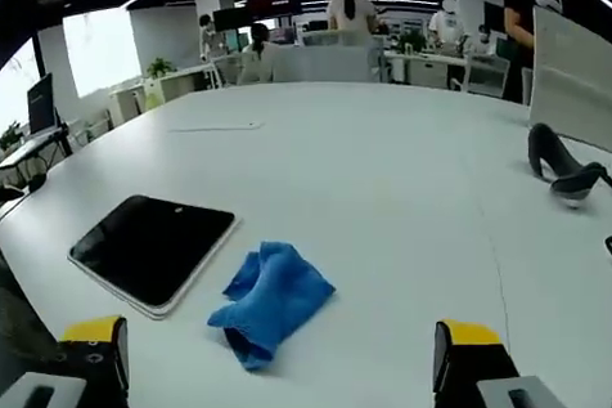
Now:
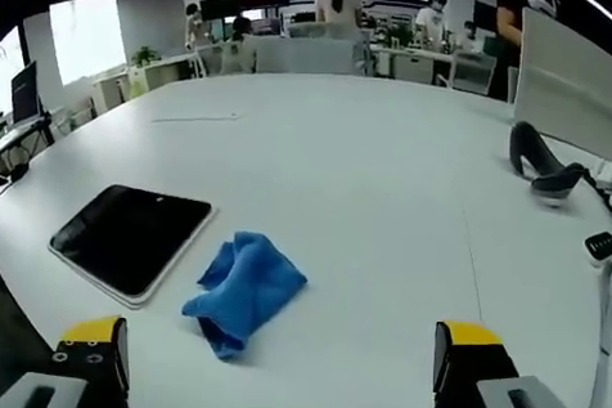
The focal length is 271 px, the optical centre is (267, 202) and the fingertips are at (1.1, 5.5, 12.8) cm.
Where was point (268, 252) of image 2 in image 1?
[295, 262]
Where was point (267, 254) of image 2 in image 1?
[294, 264]
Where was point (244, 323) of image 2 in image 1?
[273, 334]
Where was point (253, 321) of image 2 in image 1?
[282, 331]
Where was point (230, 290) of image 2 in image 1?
[258, 300]
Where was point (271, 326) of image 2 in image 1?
[300, 336]
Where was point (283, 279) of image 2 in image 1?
[311, 289]
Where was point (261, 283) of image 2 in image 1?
[289, 293]
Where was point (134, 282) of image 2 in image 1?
[157, 293]
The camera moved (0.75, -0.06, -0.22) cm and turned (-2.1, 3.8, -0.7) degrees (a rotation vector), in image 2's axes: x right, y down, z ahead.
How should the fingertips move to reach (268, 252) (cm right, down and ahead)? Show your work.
Same point in image 1: (295, 262)
Lens distortion: small
With the camera's turn undone = (295, 262) rotated by (2.1, -3.8, 0.7) degrees = (276, 252)
Disparity in x = 276 - 268 = 8 px, too small to triangulate
Estimated depth ≈ 24.3 cm
Right of the camera = (x - centre x) * depth / focal length = (268 - 267) * 24.3 / 271 = 0.1 cm
Down from the camera = (y - centre y) * depth / focal length = (252 - 202) * 24.3 / 271 = 4.5 cm
From the fingertips = (right, down, depth) - fingertips = (0.1, 4.5, 24.3) - (1.1, 5.5, 12.8) = (-1.0, -1.0, 11.5) cm
Is that point where the fingertips would close? no
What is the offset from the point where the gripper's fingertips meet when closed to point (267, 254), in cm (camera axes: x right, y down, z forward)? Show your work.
Same point in image 1: (294, 264)
Lens distortion: small
With the camera's turn undone = (294, 264) rotated by (2.1, -3.8, 0.7) degrees = (275, 254)
Disparity in x = 275 - 267 = 8 px, too small to triangulate
Estimated depth ≈ 24.3 cm
Right of the camera = (x - centre x) * depth / focal length = (267 - 267) * 24.3 / 271 = 0.0 cm
Down from the camera = (y - centre y) * depth / focal length = (254 - 202) * 24.3 / 271 = 4.7 cm
From the fingertips = (right, down, depth) - fingertips = (0.0, 4.7, 24.3) - (1.1, 5.5, 12.8) = (-1.1, -0.8, 11.5) cm
Is that point where the fingertips would close? no
